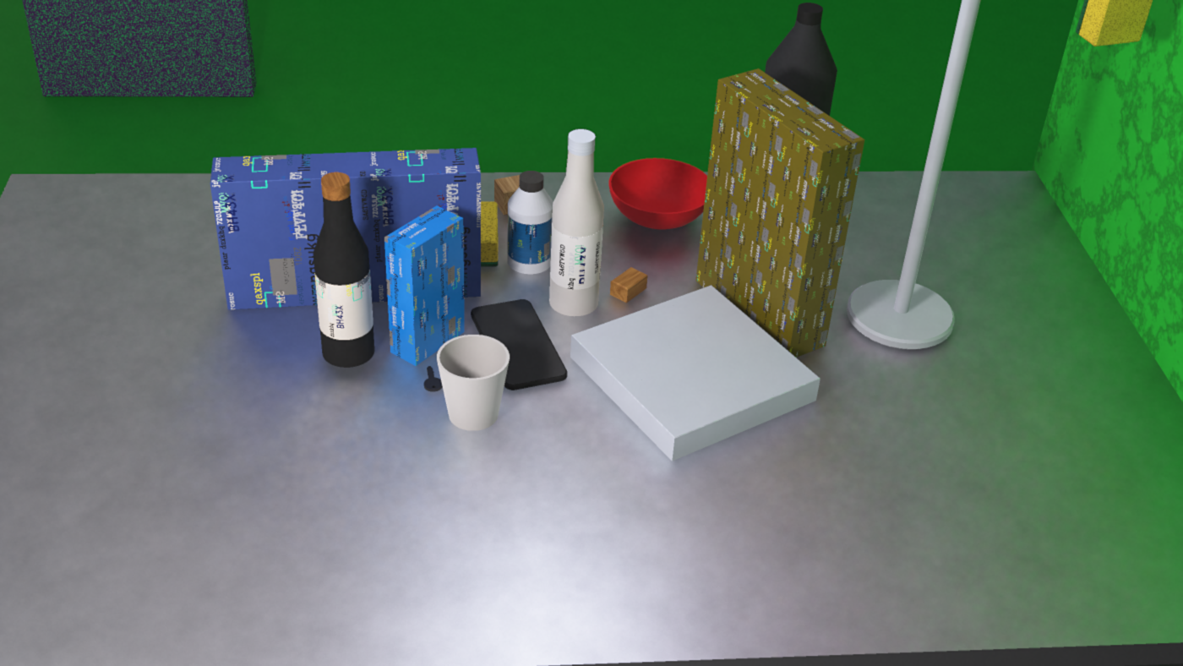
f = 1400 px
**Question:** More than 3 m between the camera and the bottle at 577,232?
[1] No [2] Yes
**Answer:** 1

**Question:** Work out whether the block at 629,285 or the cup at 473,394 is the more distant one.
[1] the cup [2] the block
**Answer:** 2

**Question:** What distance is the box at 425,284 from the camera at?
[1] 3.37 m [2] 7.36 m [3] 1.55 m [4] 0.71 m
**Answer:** 3

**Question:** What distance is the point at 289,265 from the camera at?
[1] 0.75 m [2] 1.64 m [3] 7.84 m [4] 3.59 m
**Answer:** 2

